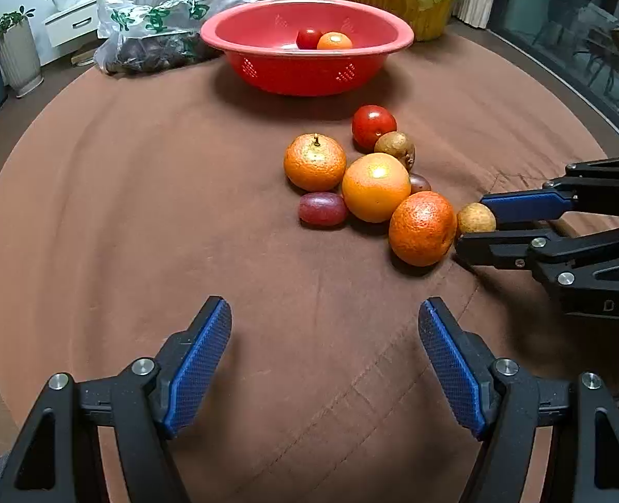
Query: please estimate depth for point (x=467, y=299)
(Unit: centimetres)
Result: In camera coordinates, point (x=467, y=299) has a depth of 15.3cm.
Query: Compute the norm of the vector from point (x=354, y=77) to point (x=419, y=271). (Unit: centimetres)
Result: A straight line from point (x=354, y=77) to point (x=419, y=271) would be 16.9cm long.
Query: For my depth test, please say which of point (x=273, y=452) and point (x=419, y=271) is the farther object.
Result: Ranking point (x=273, y=452) and point (x=419, y=271) by depth, the farther comes out as point (x=419, y=271).
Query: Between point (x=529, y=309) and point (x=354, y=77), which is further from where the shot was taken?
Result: Checking point (x=354, y=77) against point (x=529, y=309), the farther from the camera turns out to be point (x=354, y=77).
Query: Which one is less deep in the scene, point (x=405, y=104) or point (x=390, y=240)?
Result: Measured from the camera, the closer of point (x=405, y=104) and point (x=390, y=240) is point (x=390, y=240).
